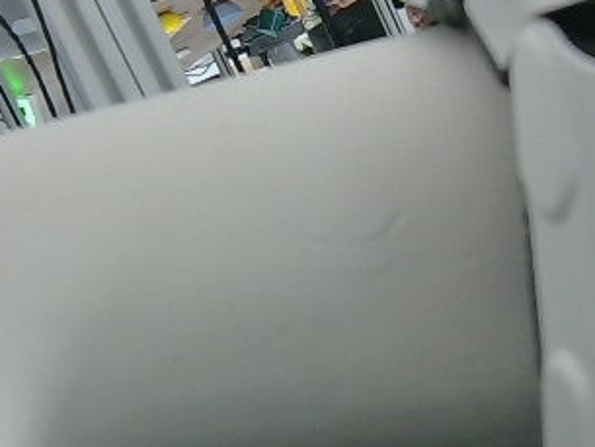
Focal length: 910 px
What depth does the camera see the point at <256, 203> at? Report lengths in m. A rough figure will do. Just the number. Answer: 0.11
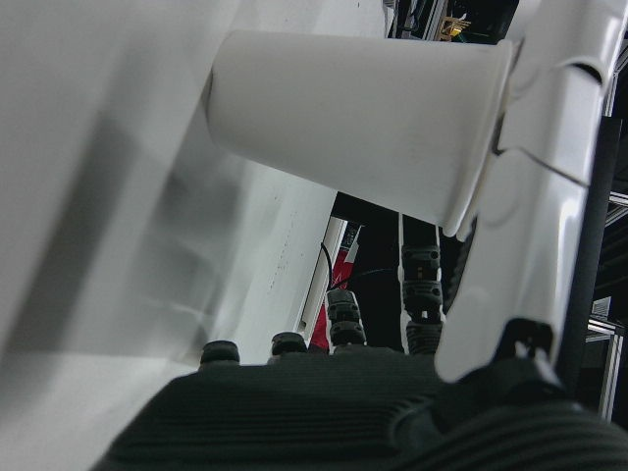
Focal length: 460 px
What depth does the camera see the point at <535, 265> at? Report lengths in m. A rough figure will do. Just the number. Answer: 0.08
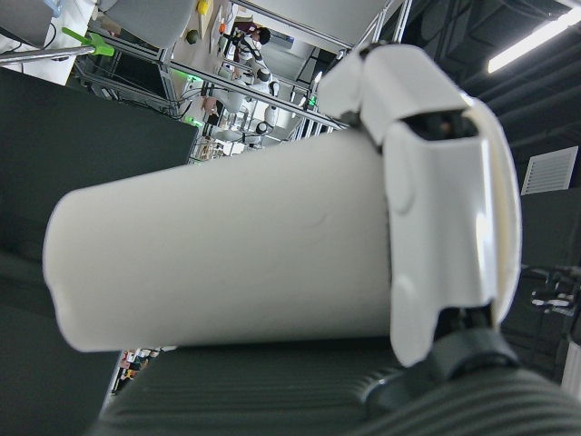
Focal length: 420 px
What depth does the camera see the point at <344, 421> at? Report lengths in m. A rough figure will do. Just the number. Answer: 0.08
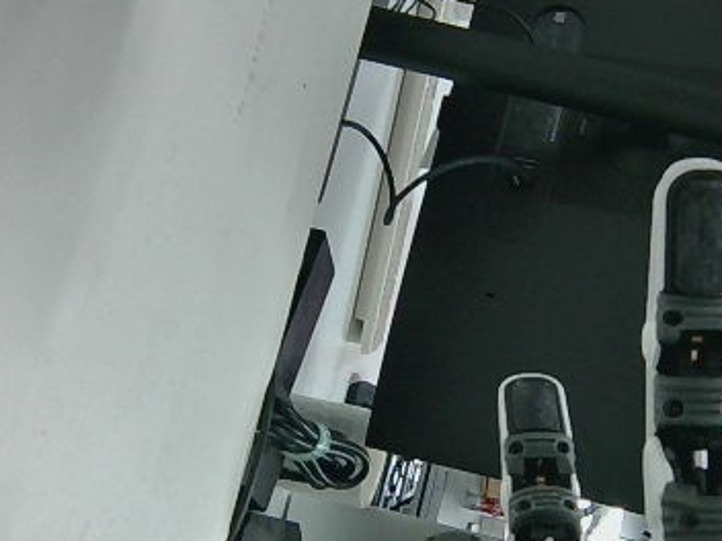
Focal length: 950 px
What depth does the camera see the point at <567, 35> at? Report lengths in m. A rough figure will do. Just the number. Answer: 0.73
